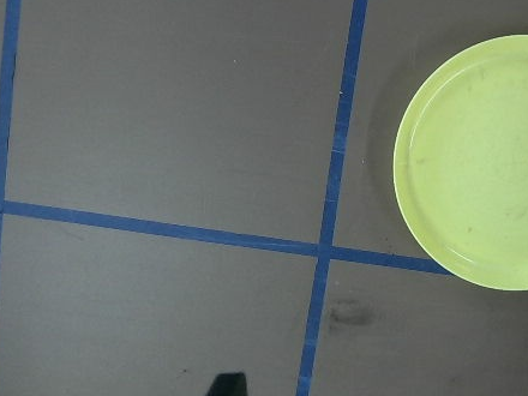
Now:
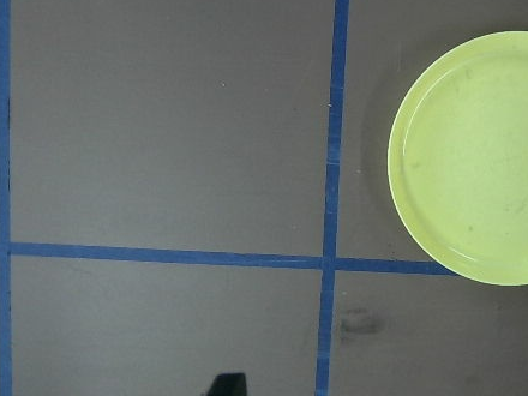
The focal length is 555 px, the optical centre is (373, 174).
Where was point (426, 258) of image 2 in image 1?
[423, 255]
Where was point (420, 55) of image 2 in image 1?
[436, 51]
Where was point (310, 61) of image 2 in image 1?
[324, 46]
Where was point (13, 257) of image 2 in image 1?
[6, 216]
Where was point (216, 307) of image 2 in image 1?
[207, 285]
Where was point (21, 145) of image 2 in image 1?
[23, 103]
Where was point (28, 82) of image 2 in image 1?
[36, 39]
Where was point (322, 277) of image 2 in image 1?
[316, 265]
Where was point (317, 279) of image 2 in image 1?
[311, 266]
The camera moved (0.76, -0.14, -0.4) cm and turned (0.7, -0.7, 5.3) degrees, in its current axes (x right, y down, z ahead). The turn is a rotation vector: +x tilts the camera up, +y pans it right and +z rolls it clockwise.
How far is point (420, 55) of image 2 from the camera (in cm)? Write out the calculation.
In image 1: (436, 51)
Lens distortion: small
Without the rotation = (436, 51) rotated by (-0.7, 0.7, -5.3) degrees = (431, 52)
Parallax in x = 431 - 420 = 11 px
Pixels from centre = 431 - 373 = 58 px
Depth = (focal length · move right - pixels from centre · move ahead) / parallax = (555 · 0.76 - 58 · (-0.4)) / 11 = (421.8 - (-23.2)) / 11 = 445 / 11 = 40.5 cm
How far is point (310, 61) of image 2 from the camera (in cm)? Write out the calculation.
In image 1: (324, 46)
Lens distortion: small
Without the rotation = (324, 46) rotated by (-0.7, 0.7, -5.3) degrees = (320, 58)
Parallax in x = 320 - 310 = 10 px
Pixels from centre = 320 - 373 = -53 px
Depth = (focal length · move right - pixels from centre · move ahead) / parallax = (555 · 0.76 - (-53) · (-0.4)) / 10 = (421.8 - 21.2) / 10 = 400.6 / 10 = 40.1 cm
